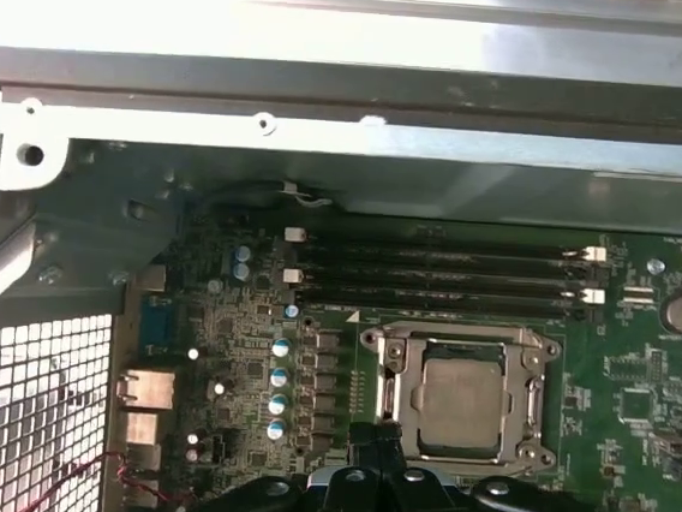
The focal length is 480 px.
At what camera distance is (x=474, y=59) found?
27.8 cm

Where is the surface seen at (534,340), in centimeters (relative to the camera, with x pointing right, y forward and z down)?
(9.9, 24.1, 4.3)

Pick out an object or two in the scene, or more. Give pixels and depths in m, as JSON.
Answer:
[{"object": "cpu cover", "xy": [395, 381], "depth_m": 0.237}]

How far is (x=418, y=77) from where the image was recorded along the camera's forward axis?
98mm

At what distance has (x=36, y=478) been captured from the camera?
0.535 ft

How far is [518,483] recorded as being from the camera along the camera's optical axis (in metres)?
0.107

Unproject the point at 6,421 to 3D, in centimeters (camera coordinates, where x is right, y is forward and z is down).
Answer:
(-10.4, 14.7, 5.2)

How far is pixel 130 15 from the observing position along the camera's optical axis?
0.279 m

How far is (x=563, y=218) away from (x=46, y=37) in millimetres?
301

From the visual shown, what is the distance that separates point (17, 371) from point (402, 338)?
0.530 feet

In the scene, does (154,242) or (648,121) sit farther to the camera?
(154,242)

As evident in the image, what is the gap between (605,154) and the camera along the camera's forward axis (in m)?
0.099

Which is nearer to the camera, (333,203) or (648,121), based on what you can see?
(648,121)

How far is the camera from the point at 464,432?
0.234 meters

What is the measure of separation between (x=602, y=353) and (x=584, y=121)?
0.606ft

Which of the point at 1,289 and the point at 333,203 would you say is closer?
the point at 1,289

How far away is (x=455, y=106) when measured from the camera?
98mm

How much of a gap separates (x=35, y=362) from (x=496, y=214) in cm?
19.6
